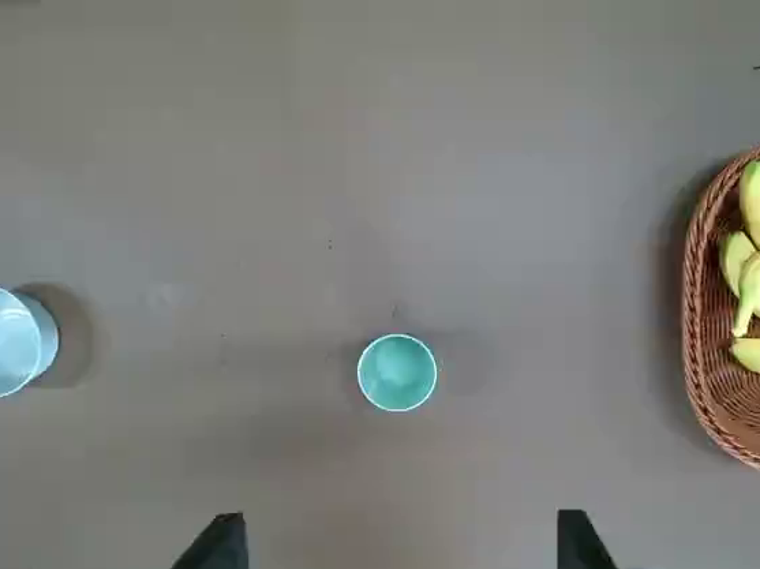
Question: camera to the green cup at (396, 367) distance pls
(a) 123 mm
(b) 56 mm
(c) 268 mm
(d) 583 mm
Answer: d

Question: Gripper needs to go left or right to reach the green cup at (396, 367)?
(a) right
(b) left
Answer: b

